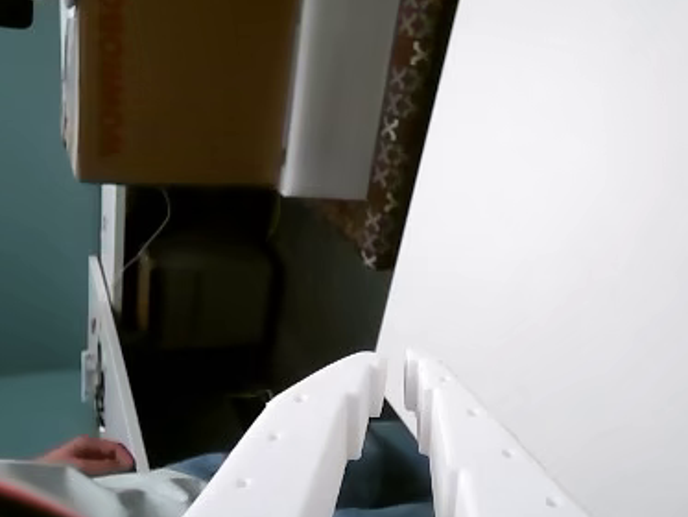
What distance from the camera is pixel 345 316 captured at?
2163 millimetres

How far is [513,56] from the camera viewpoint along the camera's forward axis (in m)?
0.388

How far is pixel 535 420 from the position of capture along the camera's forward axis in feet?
1.202

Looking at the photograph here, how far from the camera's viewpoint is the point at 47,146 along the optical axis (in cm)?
292.8

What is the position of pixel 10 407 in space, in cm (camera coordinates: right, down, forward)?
(-162.3, 72.5, 315.8)

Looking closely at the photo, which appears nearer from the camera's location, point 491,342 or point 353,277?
point 491,342

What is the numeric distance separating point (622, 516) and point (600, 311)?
4.00 inches

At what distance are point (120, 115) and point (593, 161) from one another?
59.5 cm

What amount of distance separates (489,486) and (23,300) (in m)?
3.471

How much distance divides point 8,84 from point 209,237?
40.78 inches

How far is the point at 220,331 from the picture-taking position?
9.417ft

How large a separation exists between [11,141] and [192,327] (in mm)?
1132

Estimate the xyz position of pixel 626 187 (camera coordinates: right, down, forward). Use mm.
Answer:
(137, -34, 308)

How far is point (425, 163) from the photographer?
0.480 m

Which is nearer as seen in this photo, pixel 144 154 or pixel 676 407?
pixel 676 407

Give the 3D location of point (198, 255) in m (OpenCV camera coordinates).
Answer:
(-0.623, -0.011, 2.759)

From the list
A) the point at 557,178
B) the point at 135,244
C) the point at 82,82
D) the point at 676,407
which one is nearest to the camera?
the point at 676,407

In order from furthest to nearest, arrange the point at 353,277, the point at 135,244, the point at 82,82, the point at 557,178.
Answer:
the point at 135,244 > the point at 353,277 > the point at 82,82 > the point at 557,178

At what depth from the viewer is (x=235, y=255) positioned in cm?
279.8

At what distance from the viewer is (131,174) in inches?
31.29

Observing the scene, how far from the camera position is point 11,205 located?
2.982 metres

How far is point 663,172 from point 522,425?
0.554 feet
